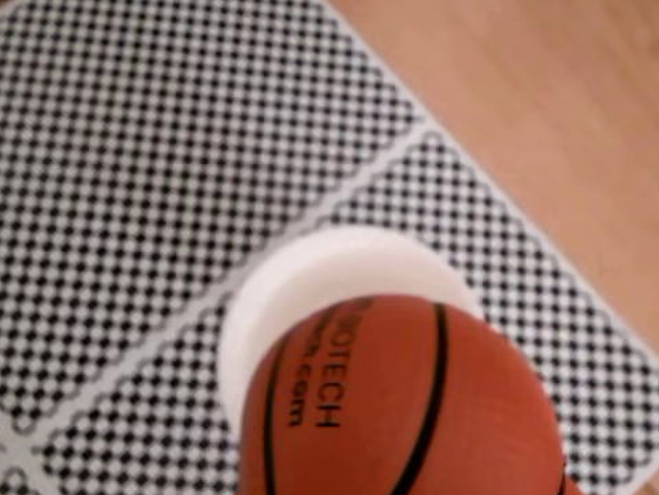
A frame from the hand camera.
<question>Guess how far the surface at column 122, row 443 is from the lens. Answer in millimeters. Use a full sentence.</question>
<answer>The camera is separated from the surface at column 122, row 443 by 246 mm.</answer>
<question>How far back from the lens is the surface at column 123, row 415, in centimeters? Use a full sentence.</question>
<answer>The range from the camera to the surface at column 123, row 415 is 24.8 cm.</answer>
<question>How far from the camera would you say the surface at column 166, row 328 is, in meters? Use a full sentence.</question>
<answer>The camera is separated from the surface at column 166, row 328 by 0.255 m.</answer>
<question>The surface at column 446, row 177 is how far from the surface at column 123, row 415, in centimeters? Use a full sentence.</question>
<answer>Taking depth into account, the surface at column 123, row 415 and the surface at column 446, row 177 are 21.3 cm apart.</answer>
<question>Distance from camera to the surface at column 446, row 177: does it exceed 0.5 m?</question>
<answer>no</answer>
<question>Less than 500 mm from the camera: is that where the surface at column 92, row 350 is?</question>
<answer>yes</answer>
